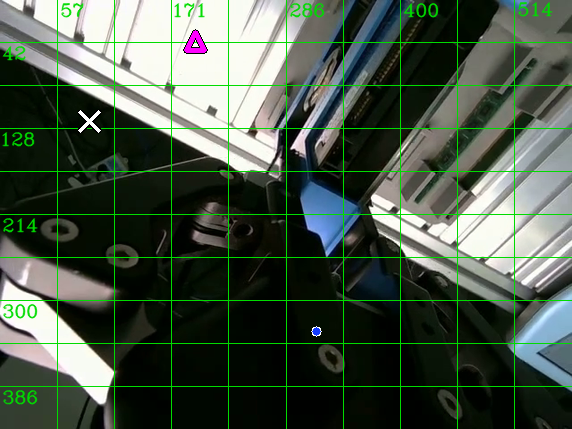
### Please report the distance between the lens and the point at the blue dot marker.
70 millimetres

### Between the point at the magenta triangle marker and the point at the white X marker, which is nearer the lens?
the point at the magenta triangle marker

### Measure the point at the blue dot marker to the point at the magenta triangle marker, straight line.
277 millimetres

